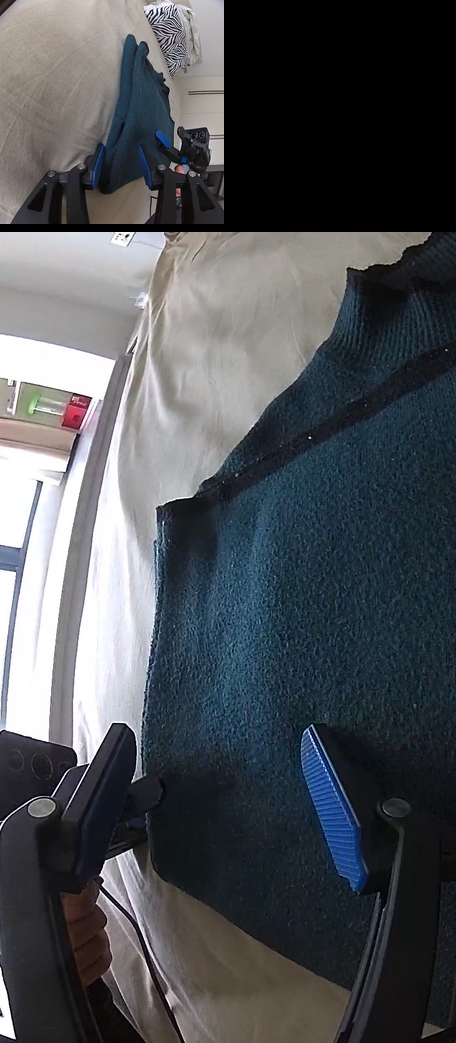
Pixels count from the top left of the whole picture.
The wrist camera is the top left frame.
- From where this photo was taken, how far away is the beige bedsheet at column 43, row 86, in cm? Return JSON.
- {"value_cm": 5.8}
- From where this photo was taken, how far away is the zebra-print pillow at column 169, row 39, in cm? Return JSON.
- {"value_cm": 49.8}
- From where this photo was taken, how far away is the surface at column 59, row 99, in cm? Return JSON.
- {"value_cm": 6.8}
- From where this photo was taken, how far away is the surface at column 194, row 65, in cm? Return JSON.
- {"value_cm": 156.9}
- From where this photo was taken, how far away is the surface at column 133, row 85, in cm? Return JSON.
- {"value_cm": 13.5}
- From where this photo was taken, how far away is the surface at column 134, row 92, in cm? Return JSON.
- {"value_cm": 13.1}
